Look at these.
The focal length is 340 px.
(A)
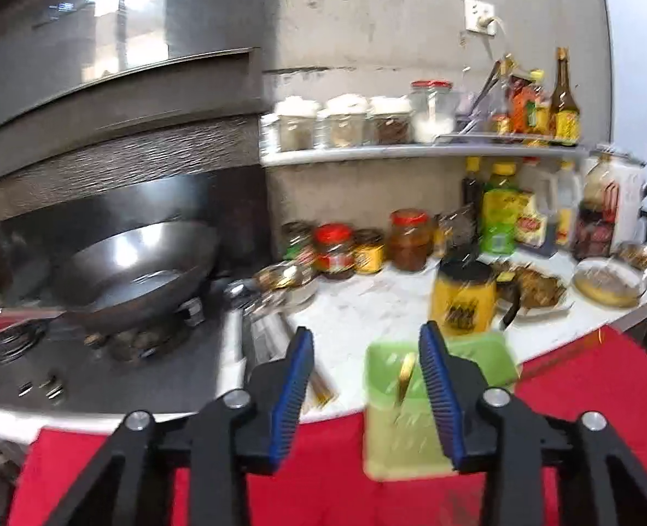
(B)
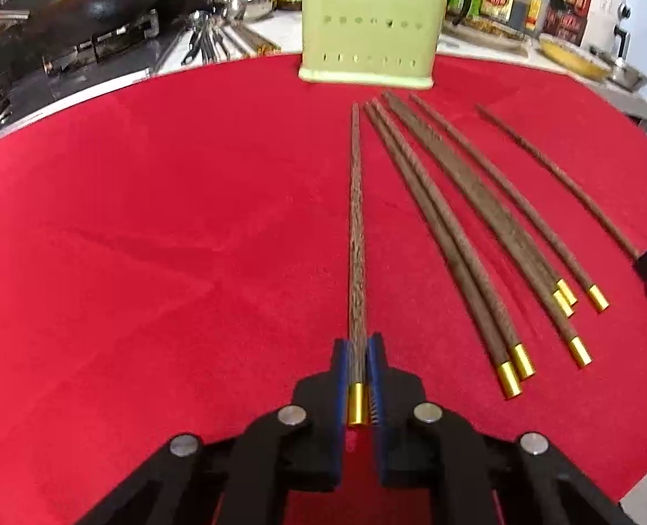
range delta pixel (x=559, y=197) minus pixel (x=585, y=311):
6.0 cm.
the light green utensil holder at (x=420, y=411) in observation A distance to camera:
25.1 cm.
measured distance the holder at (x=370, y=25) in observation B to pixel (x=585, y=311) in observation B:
29.4 cm.
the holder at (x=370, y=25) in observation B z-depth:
26.3 cm.
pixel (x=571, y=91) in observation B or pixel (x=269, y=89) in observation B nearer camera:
Pixel (x=269, y=89) in observation B.
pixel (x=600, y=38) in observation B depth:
54.4 cm.
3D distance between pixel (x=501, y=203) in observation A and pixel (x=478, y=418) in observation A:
79.3 cm.
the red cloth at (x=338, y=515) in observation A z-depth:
26.9 cm.
